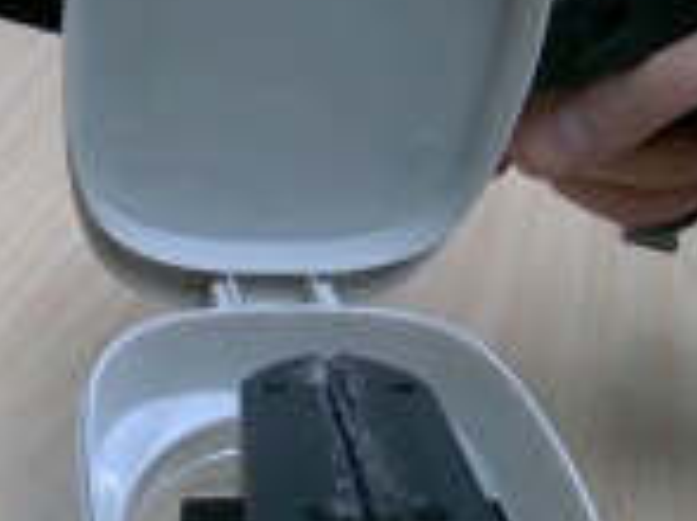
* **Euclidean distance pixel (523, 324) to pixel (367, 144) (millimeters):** 199
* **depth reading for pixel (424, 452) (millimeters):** 94
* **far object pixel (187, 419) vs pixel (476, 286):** pixel (476, 286)
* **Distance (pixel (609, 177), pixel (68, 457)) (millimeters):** 158
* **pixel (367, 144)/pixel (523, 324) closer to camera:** pixel (367, 144)
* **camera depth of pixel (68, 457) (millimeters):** 273
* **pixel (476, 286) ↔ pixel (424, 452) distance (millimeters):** 287
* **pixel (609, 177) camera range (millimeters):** 264
